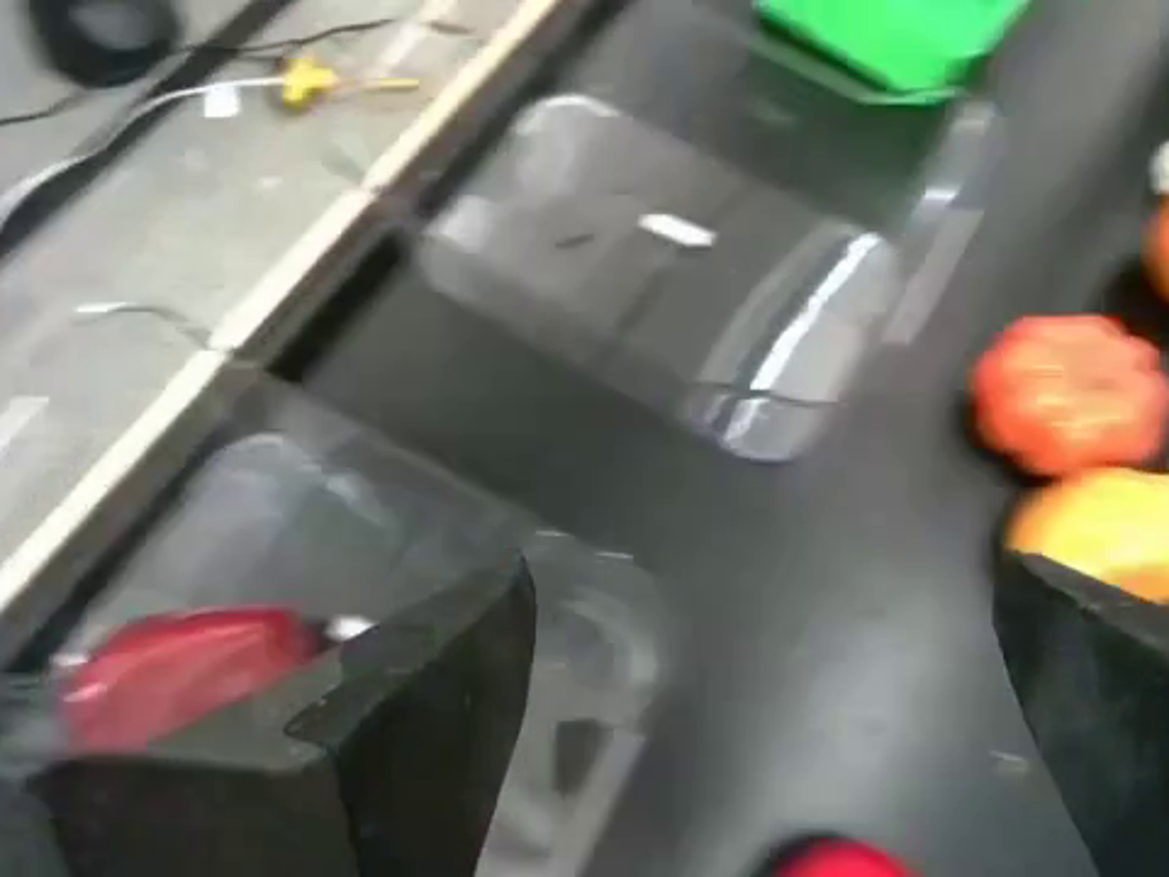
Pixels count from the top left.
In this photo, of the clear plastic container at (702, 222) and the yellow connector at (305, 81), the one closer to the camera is the clear plastic container.
